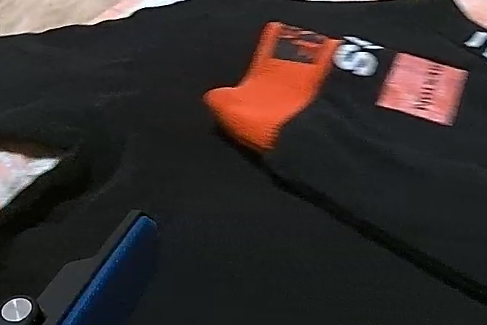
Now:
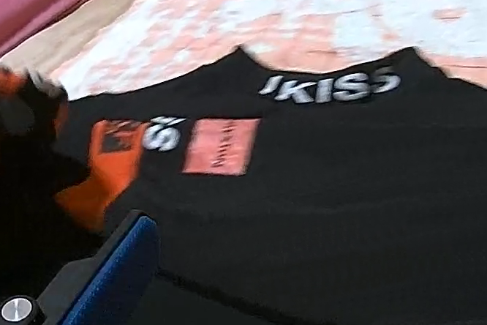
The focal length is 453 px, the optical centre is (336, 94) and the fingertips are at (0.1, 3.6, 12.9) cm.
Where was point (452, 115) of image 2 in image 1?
out of view
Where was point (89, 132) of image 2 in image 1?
[259, 30]
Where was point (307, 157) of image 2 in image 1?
out of view
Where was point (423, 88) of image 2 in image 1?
out of view
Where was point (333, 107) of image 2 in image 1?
out of view
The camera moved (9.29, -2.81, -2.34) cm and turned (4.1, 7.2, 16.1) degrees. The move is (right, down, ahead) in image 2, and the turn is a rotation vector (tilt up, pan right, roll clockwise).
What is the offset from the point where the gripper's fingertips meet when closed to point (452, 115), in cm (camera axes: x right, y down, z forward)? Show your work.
In image 1: out of view, so can't triangulate
Depth ≈ 28.4 cm
Right of the camera = (x - centre x) * depth / focal length = (452 - 336) * 28.4 / 453 = 7.3 cm
Down from the camera = (y - centre y) * depth / focal length = (115 - 94) * 28.4 / 453 = 1.3 cm
From the fingertips = (right, down, depth) - fingertips = (7.3, 1.3, 28.4) - (0.1, 3.6, 12.9) = (7.2, -2.3, 15.5) cm
Between the fingers? no
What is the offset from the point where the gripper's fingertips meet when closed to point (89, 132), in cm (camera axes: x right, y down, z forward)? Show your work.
In image 1: (259, 30)
Lens distortion: too large to triangulate
Depth ≈ 30.9 cm
Right of the camera ≈ -18.9 cm
Down from the camera ≈ 2.9 cm
From the fingertips = (right, down, depth) - fingertips = (-18.9, 2.9, 30.9) - (0.1, 3.6, 12.9) = (-19.0, -0.7, 18.0) cm
Between the fingers? no
